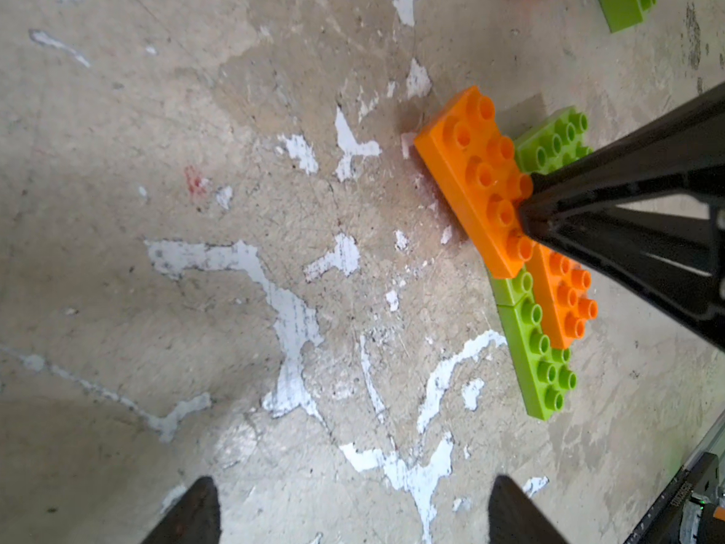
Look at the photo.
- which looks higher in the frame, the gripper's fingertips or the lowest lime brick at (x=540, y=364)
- The lowest lime brick at (x=540, y=364).
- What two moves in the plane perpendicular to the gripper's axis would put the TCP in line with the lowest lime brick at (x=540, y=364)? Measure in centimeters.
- 8.7 centimeters right, 3.9 centimeters down.
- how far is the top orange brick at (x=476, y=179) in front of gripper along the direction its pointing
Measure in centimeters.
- 8.3 centimeters.
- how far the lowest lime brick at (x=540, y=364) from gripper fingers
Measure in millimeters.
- 134 millimeters.
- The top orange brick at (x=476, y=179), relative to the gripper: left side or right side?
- Right.
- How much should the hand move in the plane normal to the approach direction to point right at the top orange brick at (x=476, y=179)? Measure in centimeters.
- 4.3 centimeters right, 4.7 centimeters up.
